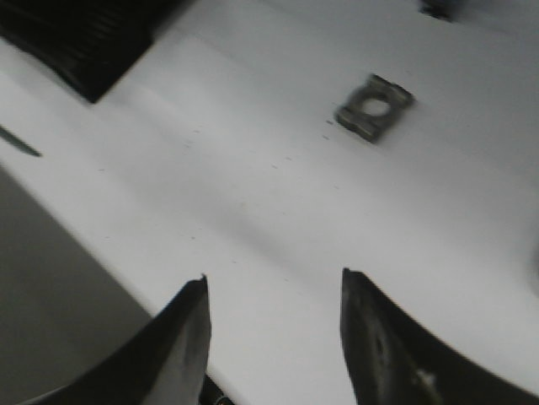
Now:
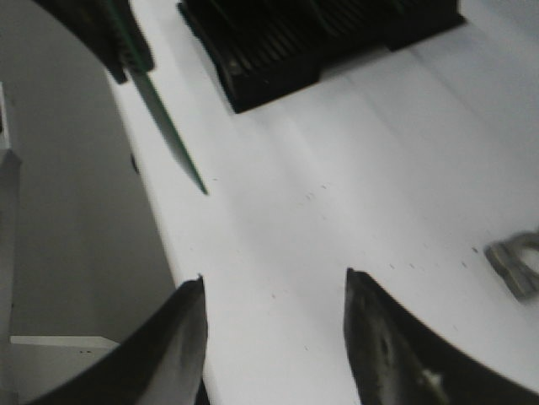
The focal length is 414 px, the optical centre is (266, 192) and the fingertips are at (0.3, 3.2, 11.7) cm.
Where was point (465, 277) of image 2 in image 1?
[330, 146]
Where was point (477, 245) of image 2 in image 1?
[329, 117]
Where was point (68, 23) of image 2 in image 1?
out of view
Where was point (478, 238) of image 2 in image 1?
[329, 111]
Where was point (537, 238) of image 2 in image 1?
[370, 89]
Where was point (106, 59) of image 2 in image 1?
out of view
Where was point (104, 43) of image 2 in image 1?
out of view
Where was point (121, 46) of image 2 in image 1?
out of view
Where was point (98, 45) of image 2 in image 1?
out of view
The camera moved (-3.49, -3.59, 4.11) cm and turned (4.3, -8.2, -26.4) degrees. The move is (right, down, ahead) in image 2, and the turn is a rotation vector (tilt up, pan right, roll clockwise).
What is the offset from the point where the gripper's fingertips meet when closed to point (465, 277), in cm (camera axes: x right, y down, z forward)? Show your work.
Match in image 1: (330, 146)
Lens distortion: small
With the camera's turn undone = (330, 146) rotated by (-4.3, 8.2, 26.4) degrees = (397, 223)
Shift in x = 397 - 465 = -68 px
Pixels from centre = 397 - 266 = 131 px
Depth = (focal length × move right - pixels from centre × move ahead) / shift = (414 × (-3.49) - 131 × 4.11) / (-68) = (-1444.86 - 538.41) / (-68) = -1983.27 / (-68) = 29.2 cm
Right of the camera ≈ 13.8 cm
Down from the camera ≈ 5.9 cm
Offset = (right, down, depth) - fingertips = (13.8, 5.9, 29.2) - (0.3, 3.2, 11.7) = (13.5, 2.7, 17.5) cm
Would closing now pinch that exact spot? no
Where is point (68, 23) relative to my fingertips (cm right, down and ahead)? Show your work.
Match in image 1: out of view, so can't triangulate
Depth by eye ≈ 14.3 cm
Right of the camera = (x - centre x) × depth / focal length = (68 - 266) × 14.3 / 414 = -6.8 cm
Down from the camera = (y - centre y) × depth / focal length = (23 - 192) × 14.3 / 414 = -5.8 cm
Offset = (right, down, depth) - fingertips = (-6.8, -5.8, 14.3) - (0.3, 3.2, 11.7) = (-7.1, -9.0, 2.6) cm
Would closing now pinch that exact spot? no
